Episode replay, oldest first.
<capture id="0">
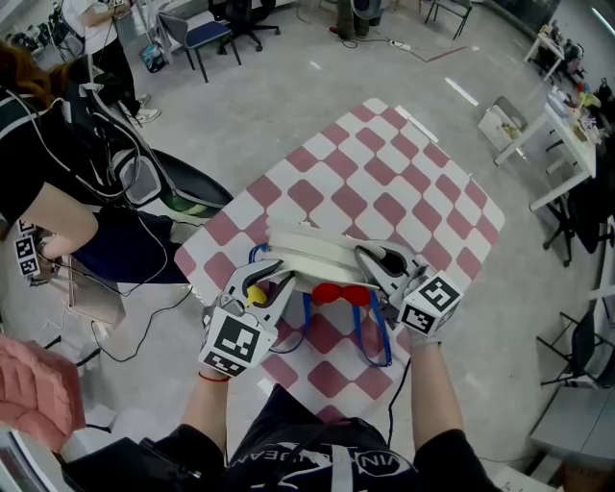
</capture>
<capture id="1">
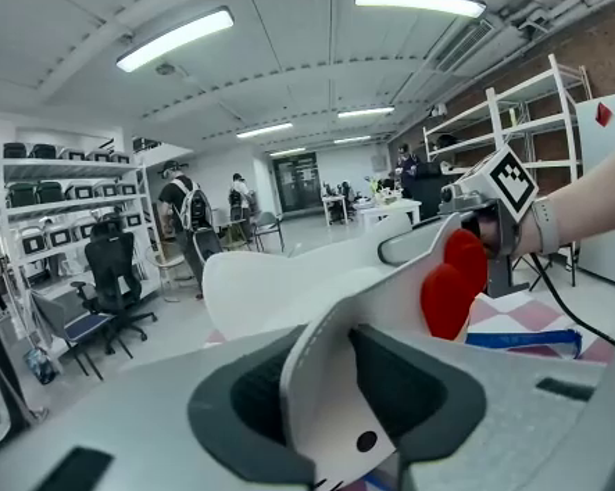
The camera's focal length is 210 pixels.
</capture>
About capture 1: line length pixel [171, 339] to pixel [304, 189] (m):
4.04
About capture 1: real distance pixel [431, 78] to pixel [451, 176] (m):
1.99
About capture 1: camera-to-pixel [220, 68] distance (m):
2.23
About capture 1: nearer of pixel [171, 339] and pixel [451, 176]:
pixel [171, 339]
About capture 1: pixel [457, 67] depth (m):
1.95
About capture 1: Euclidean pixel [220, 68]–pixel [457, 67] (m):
3.44
